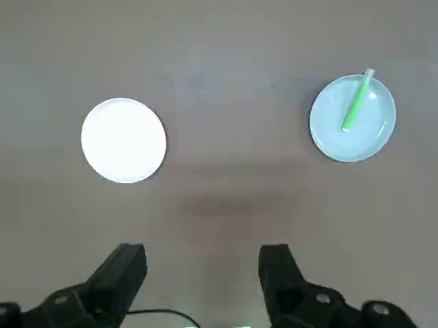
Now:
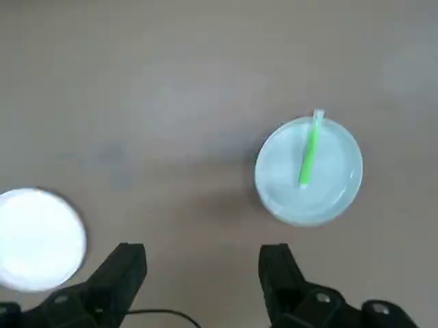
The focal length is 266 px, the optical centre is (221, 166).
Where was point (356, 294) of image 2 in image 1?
[372, 225]
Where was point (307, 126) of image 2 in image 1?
[357, 82]
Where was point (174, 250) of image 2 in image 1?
[234, 170]
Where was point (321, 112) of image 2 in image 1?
[372, 71]
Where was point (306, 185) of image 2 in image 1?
[348, 130]
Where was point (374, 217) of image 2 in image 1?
[397, 165]
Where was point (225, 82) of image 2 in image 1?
[297, 37]
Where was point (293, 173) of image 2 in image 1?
[339, 119]
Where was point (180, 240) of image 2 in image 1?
[240, 163]
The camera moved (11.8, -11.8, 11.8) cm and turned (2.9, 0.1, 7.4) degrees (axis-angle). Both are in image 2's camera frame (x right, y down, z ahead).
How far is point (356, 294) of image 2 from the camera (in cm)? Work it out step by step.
In image 1: (372, 225)
Lens distortion: small
With the camera's turn undone = (372, 225) rotated by (-2.9, -0.1, -7.4) degrees = (380, 219)
Disparity in y = 219 - 294 = -75 px
Pixels from centre = 219 - 166 = 53 px
Depth = (focal length × move down - pixels from centre × move ahead) / disparity = (266 × (-11.8) - 53 × 11.8) / (-75) = (-3138.8 - 625.4) / (-75) = -3764.2 / (-75) = 50.2 cm
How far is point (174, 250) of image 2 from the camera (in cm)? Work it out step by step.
In image 1: (234, 170)
Lens distortion: small
With the camera's turn undone = (234, 170) rotated by (-2.9, -0.1, -7.4) degrees = (235, 182)
Disparity in y = 182 - 250 = -68 px
Pixels from centre = 182 - 166 = 16 px
Depth = (focal length × move down - pixels from centre × move ahead) / disparity = (266 × (-11.8) - 16 × 11.8) / (-68) = (-3138.8 - 188.8) / (-68) = -3327.6 / (-68) = 48.9 cm
